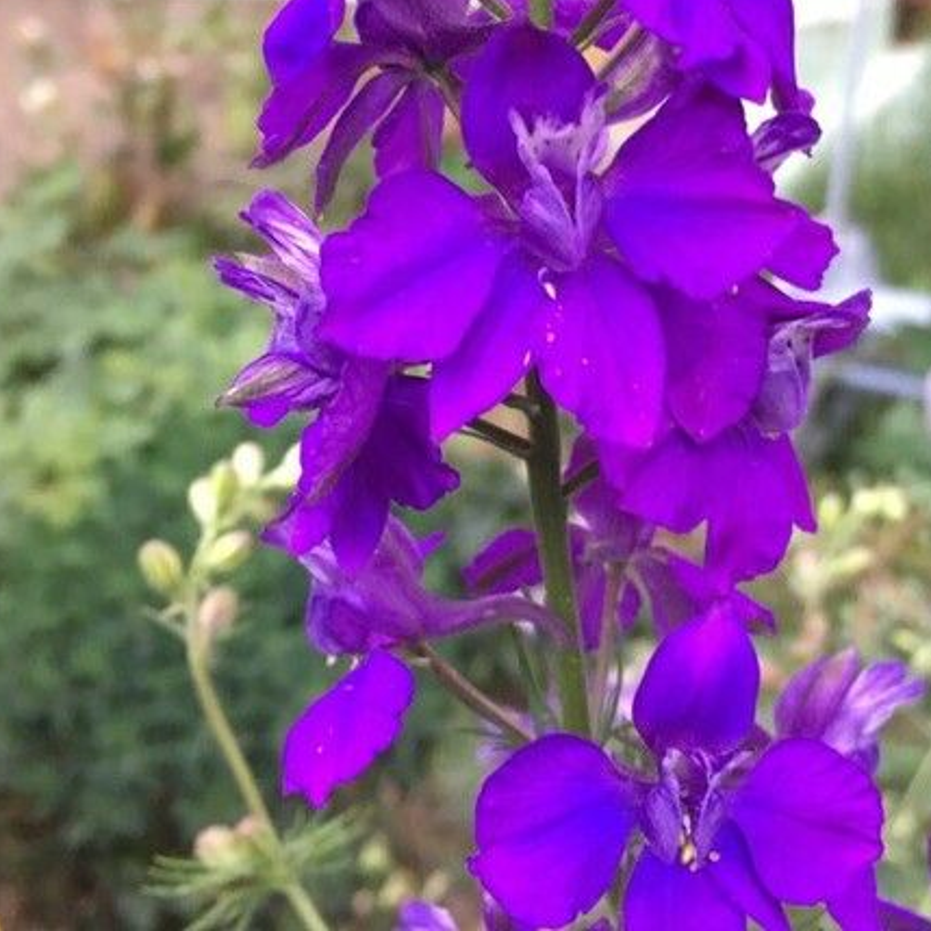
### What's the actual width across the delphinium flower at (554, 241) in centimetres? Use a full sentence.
The physical width of the delphinium flower at (554, 241) comes out to 3.4 centimetres.

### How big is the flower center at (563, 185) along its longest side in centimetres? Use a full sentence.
The length of the flower center at (563, 185) is about 1.3 centimetres.

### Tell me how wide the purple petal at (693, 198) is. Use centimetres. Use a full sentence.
The width of the purple petal at (693, 198) is 1.5 centimetres.

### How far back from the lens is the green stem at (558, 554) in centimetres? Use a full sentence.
In camera coordinates, the green stem at (558, 554) has a depth of 20.5 centimetres.

